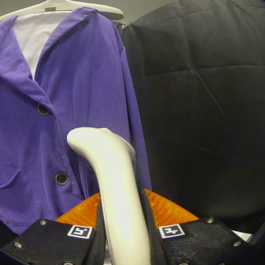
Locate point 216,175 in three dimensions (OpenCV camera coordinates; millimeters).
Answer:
(358, 211, 509)

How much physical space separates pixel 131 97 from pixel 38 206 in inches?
11.23

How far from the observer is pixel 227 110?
1.465 feet

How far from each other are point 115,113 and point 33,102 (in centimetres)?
13.6

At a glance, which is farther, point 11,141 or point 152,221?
point 11,141

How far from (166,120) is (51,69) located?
60.9 cm

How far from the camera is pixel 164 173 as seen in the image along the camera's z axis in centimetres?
75.6

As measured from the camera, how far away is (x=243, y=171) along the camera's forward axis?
40.6 centimetres

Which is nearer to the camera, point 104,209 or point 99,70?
point 104,209

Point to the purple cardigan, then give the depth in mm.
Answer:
(39,133), 173 mm

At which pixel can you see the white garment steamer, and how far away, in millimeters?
[115,186], 113 millimeters

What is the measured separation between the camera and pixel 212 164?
524mm

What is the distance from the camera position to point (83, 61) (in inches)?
7.80

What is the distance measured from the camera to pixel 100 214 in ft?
0.31

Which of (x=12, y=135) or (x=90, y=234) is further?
(x=12, y=135)

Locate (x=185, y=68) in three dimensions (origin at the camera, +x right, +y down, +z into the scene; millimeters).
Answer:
(247, -333, 560)

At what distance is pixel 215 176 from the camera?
51.2 cm

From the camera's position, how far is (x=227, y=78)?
416 mm

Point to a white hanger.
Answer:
[58,4]

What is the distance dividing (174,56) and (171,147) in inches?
20.67
